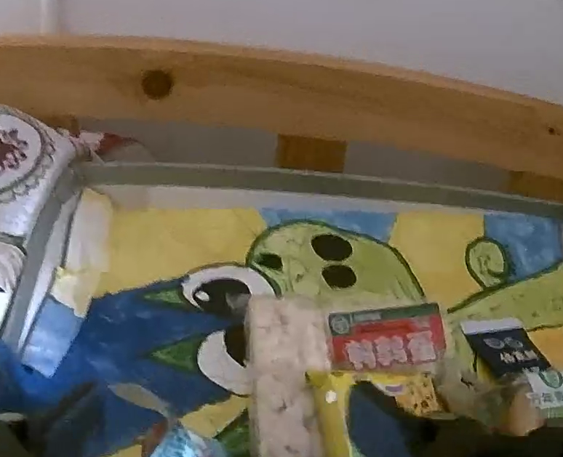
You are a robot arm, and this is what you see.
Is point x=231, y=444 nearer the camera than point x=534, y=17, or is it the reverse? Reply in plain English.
Of point x=231, y=444 and point x=534, y=17, the lower depth value goes to point x=231, y=444.
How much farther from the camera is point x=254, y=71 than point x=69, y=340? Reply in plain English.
The range offset of point x=254, y=71 beyond point x=69, y=340 is 0.101m.
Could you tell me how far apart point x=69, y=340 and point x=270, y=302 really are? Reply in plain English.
Measured point to point, point x=69, y=340 and point x=270, y=302 are 0.098m apart.
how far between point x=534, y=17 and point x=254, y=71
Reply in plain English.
The direct distance between point x=534, y=17 and point x=254, y=71 works out to 0.252m.
